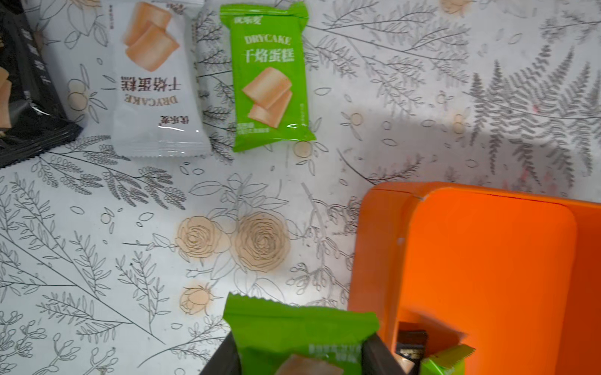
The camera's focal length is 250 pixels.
Q: The surface at 569,212 or the surface at 41,67: which one is farther away from the camera?
A: The surface at 569,212
Q: what is distance of the surface at 418,164 to the camera
Don't use digits.
A: One hundred eighty-seven millimetres
Q: Estimate how far from the lens the surface at 178,353 is. Don't use digits.
A: One hundred sixty-five millimetres
Q: In this picture, how far from the camera is the surface at 568,113? Don't use digits.
A: Two hundred five millimetres
Q: does the surface at 581,127 sit further than 120 millimetres away from the lens
A: Yes
Q: If I drew a straight line from the surface at 178,353 to the surface at 343,78, how long would it be? Don't use digits.
A: Two hundred nine millimetres
Q: From this vantage point, how far off is the surface at 343,78? Don't use digits.
A: One hundred seventy-seven millimetres
Q: Using depth, how far is the surface at 41,67 from the surface at 581,127? Don't use digits.
A: Three hundred seventy-eight millimetres
